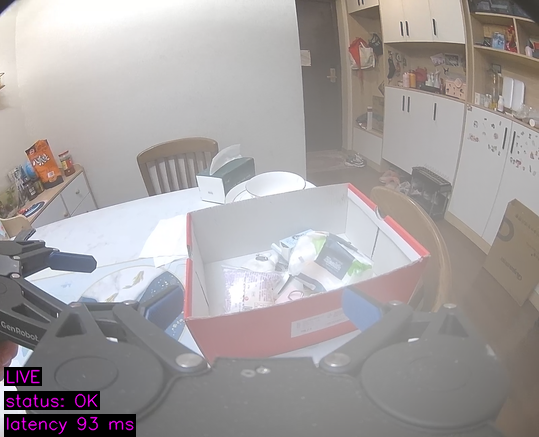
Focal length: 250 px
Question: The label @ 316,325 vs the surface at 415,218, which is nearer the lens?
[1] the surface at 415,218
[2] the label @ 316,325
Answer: 2

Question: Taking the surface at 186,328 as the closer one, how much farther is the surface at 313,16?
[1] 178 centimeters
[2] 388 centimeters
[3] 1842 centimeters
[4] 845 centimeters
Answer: 1

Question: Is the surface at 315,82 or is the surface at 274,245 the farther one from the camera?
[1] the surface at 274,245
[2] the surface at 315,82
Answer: 2

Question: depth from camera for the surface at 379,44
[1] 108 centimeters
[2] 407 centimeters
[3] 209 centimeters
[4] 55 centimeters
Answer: 3

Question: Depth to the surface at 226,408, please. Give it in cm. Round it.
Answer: 4 centimeters

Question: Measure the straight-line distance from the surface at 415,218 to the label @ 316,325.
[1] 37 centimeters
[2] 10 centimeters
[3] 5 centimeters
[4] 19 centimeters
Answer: 1

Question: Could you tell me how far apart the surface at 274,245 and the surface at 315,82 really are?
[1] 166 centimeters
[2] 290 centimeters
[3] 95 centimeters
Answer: 2

